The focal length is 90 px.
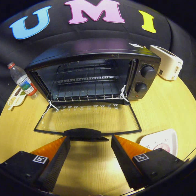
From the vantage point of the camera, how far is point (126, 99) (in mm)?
245

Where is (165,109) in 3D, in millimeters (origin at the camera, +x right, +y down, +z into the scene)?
(270, 49, 267)

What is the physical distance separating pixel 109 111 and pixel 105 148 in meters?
0.127

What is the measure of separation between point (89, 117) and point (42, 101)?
201mm

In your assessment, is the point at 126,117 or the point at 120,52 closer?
the point at 120,52

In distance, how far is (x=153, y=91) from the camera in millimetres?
317

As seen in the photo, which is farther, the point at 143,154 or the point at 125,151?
the point at 125,151

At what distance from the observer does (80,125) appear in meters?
0.239

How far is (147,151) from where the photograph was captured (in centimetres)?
8.0

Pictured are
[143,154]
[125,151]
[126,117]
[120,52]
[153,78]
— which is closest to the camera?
[143,154]

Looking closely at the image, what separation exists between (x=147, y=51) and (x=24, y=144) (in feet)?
1.660

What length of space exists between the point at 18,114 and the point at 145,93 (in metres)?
0.495

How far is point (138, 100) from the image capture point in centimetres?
29.2

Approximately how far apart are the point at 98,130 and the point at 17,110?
1.178ft

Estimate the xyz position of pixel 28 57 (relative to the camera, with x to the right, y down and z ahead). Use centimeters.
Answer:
(-51.7, -35.8, 43.1)

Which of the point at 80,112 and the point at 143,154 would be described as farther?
the point at 80,112

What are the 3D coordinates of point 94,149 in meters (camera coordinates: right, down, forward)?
(-0.008, 0.160, 0.201)

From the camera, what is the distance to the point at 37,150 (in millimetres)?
75

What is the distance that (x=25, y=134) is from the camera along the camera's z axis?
0.674ft

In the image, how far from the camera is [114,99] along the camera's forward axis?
0.252 meters

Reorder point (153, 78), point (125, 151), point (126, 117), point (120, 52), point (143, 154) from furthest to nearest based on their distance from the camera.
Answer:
point (126, 117), point (153, 78), point (120, 52), point (125, 151), point (143, 154)

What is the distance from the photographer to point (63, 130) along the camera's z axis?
0.229 metres

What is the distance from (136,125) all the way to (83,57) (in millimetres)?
252
